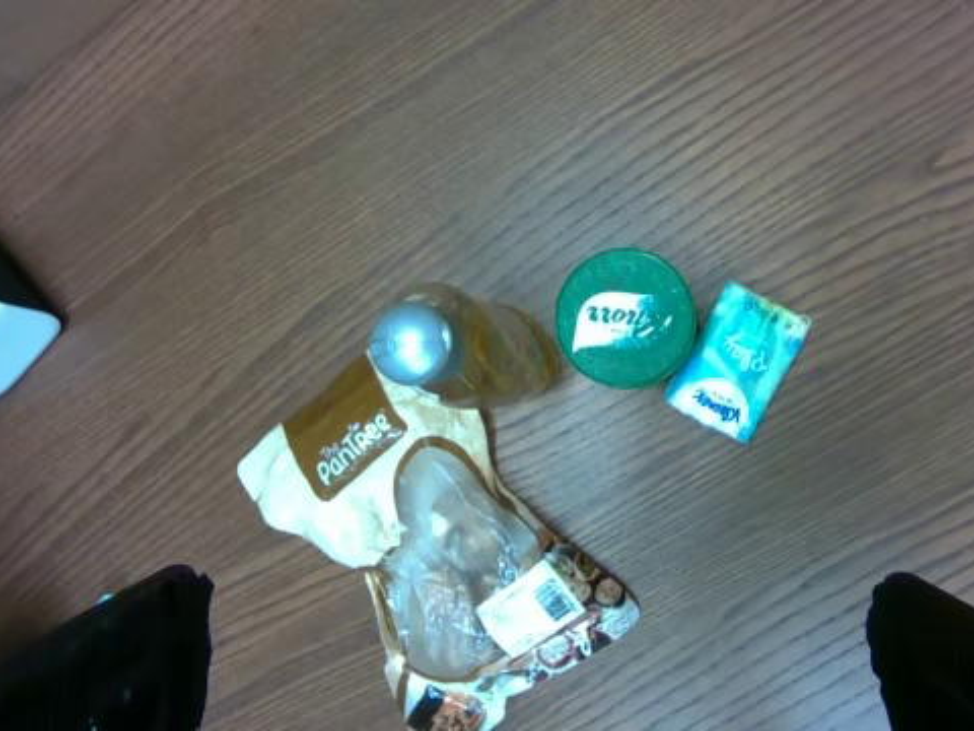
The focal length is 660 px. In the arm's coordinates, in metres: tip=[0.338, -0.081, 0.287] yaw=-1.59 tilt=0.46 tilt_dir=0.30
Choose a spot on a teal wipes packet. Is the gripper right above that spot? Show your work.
Teal wipes packet: at (727, 382)
Going straight down, the gripper lands at: (638, 425)
Offset right in the image ≈ 0.049 m
Offset up in the image ≈ 0.026 m
Image right, in the arm's axes = (cos(yaw), sin(yaw)) = (cos(-1.59), sin(-1.59)) = (-0.019, -1.000)
Image up, in the arm's axes = (-sin(yaw), cos(yaw)) = (1.000, -0.019)
Move = offset right × image right + offset up × image up = 0.049 × (-0.019, -1.000) + 0.026 × (1.000, -0.019) = (0.025, -0.049) m
Goal = tip + move = (0.338, -0.081) + (0.025, -0.049) = (0.363, -0.130) m
Distance to move = √(0.025² + (-0.049)²) = 0.055 m
Lined up (within 0.02 m)? 0.055 ≥ 0.02, so no
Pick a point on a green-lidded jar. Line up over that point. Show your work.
Green-lidded jar: at (628, 317)
Going straight down, the gripper lands at: (638, 425)
Offset right in the image ≈ -0.001 m
Offset up in the image ≈ 0.056 m
Image right, in the arm's axes = (cos(yaw), sin(yaw)) = (cos(-1.59), sin(-1.59)) = (-0.019, -1.000)
Image up, in the arm's axes = (-sin(yaw), cos(yaw)) = (1.000, -0.019)
Move = offset right × image right + offset up × image up = -0.001 × (-0.019, -1.000) + 0.056 × (1.000, -0.019) = (0.056, 0.000) m
Goal = tip + move = (0.338, -0.081) + (0.056, 0.000) = (0.394, -0.081) m
Distance to move = √(0.056² + 0.000²) = 0.056 m
Lined up already (within 0.02 m)? 0.056 ≥ 0.02, so no
